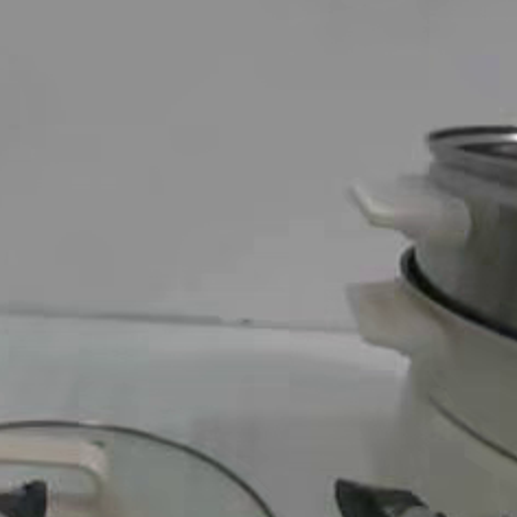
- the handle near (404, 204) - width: 5.4 cm
